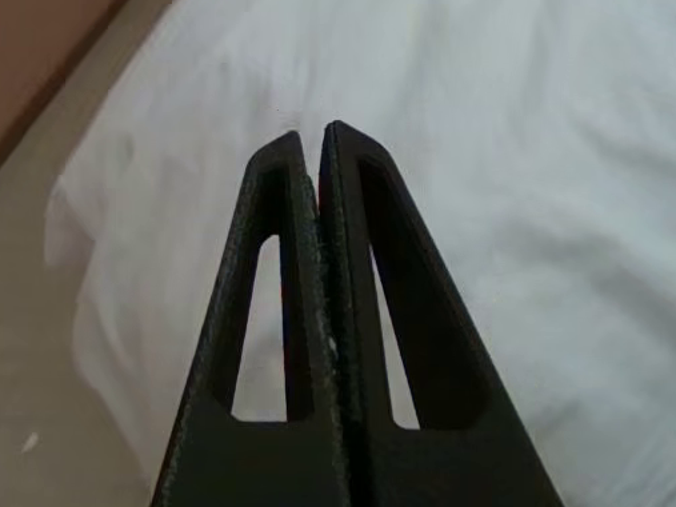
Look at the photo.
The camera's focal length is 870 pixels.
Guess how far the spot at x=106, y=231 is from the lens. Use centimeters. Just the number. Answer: 58.2
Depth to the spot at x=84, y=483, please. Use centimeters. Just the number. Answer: 100.1
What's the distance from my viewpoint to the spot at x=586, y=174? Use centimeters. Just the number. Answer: 45.4
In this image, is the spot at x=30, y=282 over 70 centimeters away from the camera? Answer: Yes
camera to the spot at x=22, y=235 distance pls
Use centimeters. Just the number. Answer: 147.4
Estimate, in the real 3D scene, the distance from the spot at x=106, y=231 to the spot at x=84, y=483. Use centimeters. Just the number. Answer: 52.3
